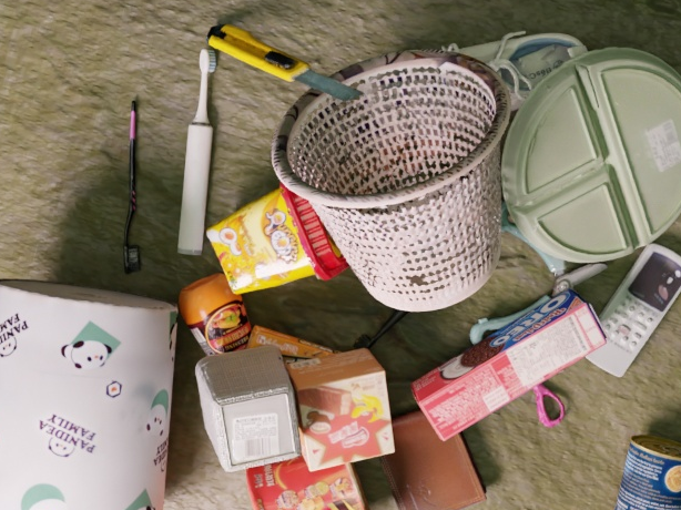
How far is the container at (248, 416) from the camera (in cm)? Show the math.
Edge pixels: (239, 350), (261, 466)
True size across the view ≈ 11.8 cm
Size in pixels = √((261 - 239)² + (466 - 350)²) = 118 px
Focal length ≈ 1020 px
Depth = focal length × true size / size in pixels = 1020 × 11.8 / 118 = 102.0 cm
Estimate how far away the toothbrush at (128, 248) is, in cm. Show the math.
Edge pixels: (132, 101), (132, 272)
True size across the view ≈ 18.7 cm
Size in pixels = 272 - 101 = 171 px
Depth = focal length × true size / size in pixels = 1020 × 18.7 / 171 = 111.5 cm
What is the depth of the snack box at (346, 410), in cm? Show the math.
Edge pixels: (334, 353), (352, 462)
True size across the view ≈ 11.6 cm
Size in pixels = √((352 - 334)² + (462 - 353)²) = 110 px
Depth = focal length × true size / size in pixels = 1020 × 11.6 / 110 = 107.6 cm
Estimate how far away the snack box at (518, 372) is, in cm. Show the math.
Edge pixels: (423, 415), (594, 311)
True size across the view ≈ 21.2 cm
Size in pixels = √((594 - 423)² + (415 - 311)²) = 200 px
Depth = focal length × true size / size in pixels = 1020 × 21.2 / 200 = 108.1 cm
